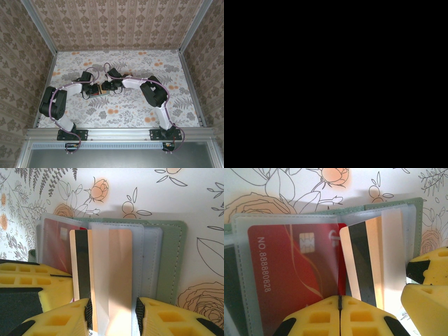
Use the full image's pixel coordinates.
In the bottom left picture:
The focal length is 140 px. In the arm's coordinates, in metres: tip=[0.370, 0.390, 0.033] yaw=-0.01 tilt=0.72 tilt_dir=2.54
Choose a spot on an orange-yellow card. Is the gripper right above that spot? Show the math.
Orange-yellow card: pixel (119, 273)
Where the gripper would land: (117, 302)
Error right in the picture ~ 0.004 m
Error up in the picture ~ 0.021 m
Picture right, in the arm's axes = (cos(yaw), sin(yaw)) = (cos(-0.01), sin(-0.01)) = (1.000, -0.010)
Picture up, in the arm's axes = (-sin(yaw), cos(yaw)) = (0.010, 1.000)
Move = error right * picture right + error up * picture up = 0.004 * (1.000, -0.010) + 0.021 * (0.010, 1.000) = (0.004, 0.021) m
Target = tip + move = (0.370, 0.390) + (0.004, 0.021) = (0.374, 0.411) m
Distance to move = sqrt(0.004**2 + 0.021**2) = 0.021 m
Lined up (within 0.02 m)? 0.021 >= 0.02, so no
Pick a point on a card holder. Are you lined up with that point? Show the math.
Card holder: pixel (171, 259)
Where the gripper would land: (117, 302)
Error right in the picture ~ 0.034 m
Error up in the picture ~ 0.031 m
Picture right, in the arm's axes = (cos(yaw), sin(yaw)) = (cos(-0.01), sin(-0.01)) = (1.000, -0.010)
Picture up, in the arm's axes = (-sin(yaw), cos(yaw)) = (0.010, 1.000)
Move = error right * picture right + error up * picture up = 0.034 * (1.000, -0.010) + 0.031 * (0.010, 1.000) = (0.034, 0.031) m
Target = tip + move = (0.370, 0.390) + (0.034, 0.031) = (0.404, 0.421) m
Distance to move = sqrt(0.034**2 + 0.031**2) = 0.046 m
Lined up (within 0.02 m)? 0.046 >= 0.02, so no
